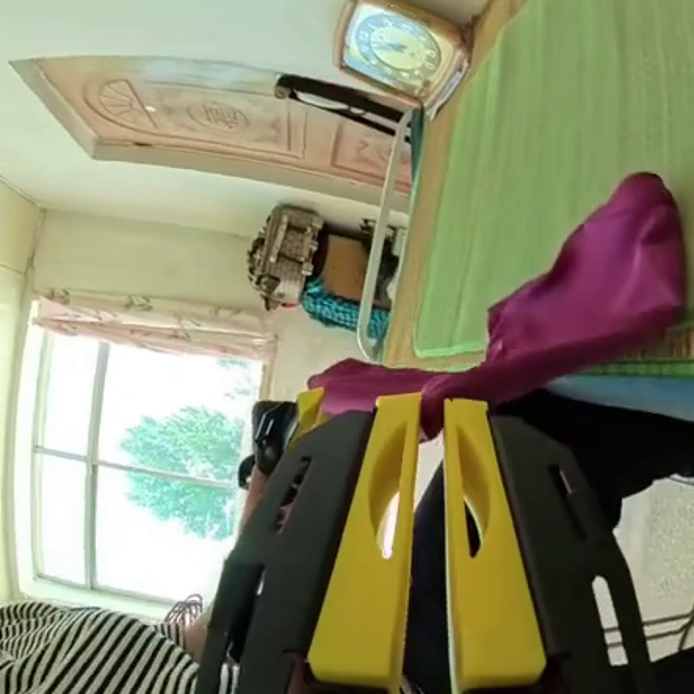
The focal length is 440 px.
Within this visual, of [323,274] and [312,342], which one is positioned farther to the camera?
[312,342]

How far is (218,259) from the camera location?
3.410 m

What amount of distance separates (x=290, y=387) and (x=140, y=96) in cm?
229.6

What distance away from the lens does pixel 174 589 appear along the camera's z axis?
3.535 m

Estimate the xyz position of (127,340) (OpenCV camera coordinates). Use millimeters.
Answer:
(-1731, -87, 3306)

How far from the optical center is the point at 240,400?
11.630 ft

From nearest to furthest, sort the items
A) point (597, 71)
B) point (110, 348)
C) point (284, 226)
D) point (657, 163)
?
1. point (657, 163)
2. point (597, 71)
3. point (284, 226)
4. point (110, 348)

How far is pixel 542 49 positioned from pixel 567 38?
0.088 metres

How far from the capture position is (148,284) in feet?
10.978

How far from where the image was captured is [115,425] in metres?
3.487

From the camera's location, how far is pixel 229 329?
11.038ft

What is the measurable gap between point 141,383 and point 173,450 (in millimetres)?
611

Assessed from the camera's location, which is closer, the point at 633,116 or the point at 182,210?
the point at 633,116

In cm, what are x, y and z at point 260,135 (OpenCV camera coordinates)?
(-45.7, -106.0, 210.9)

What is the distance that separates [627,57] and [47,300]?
12.887 ft

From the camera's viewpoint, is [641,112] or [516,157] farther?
[516,157]

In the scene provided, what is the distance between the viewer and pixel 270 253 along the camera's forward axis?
2676 mm

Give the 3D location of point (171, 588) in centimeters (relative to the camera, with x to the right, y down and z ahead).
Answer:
(-170.3, 212.2, 353.7)

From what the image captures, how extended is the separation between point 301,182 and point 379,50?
1.309 meters

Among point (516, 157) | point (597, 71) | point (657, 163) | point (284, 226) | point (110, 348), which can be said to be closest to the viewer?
point (657, 163)

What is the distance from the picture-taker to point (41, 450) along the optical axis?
11.323 ft

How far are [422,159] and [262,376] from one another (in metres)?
2.409

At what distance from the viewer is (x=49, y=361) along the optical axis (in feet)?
11.270
